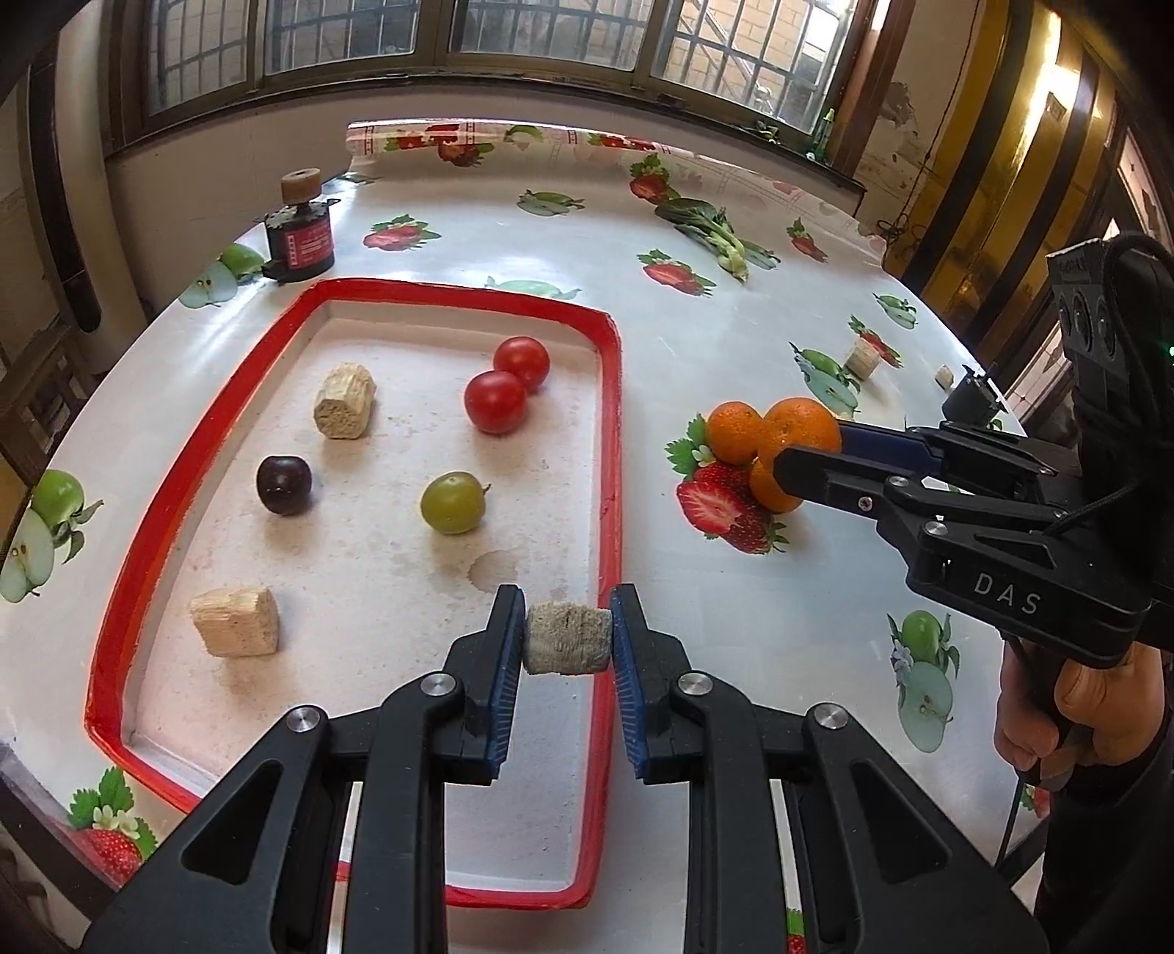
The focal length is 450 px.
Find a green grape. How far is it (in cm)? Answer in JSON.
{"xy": [453, 501], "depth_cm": 18.0}
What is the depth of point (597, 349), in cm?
27.9
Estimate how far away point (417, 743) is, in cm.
6.3
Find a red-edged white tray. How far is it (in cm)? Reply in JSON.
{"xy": [614, 439], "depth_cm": 21.0}
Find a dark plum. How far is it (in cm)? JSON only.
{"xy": [285, 483], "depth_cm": 16.9}
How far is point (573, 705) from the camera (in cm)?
15.9
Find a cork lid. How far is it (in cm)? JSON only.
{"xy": [301, 186], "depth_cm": 24.6}
